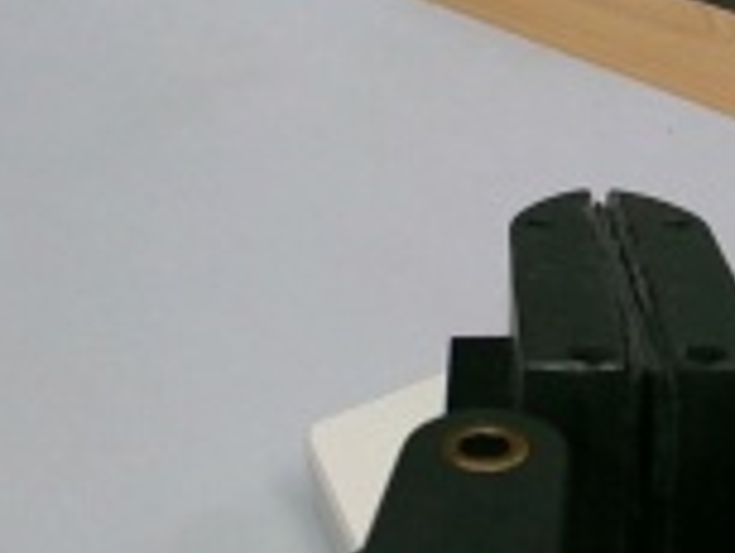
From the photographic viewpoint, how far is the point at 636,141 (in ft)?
1.08

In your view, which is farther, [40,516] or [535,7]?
[535,7]

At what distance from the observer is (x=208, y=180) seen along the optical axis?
1.118ft

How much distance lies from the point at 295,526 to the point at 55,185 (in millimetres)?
159

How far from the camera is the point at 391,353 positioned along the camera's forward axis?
0.28 meters

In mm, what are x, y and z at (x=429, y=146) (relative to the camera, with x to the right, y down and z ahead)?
(21, -43, 341)

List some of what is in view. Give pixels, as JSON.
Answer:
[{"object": "strip", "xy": [381, 468]}]

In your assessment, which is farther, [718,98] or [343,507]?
[718,98]

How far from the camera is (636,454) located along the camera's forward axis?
78 millimetres

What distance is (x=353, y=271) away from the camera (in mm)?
301

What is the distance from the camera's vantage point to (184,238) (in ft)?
1.05

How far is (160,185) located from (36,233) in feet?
0.13

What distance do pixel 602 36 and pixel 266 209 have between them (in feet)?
0.57

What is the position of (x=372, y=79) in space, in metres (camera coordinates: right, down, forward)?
(0.003, -0.071, 0.374)

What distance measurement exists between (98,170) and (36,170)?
0.02 m

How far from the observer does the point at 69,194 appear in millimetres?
343

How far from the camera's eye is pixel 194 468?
0.26m

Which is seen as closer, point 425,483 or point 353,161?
point 425,483
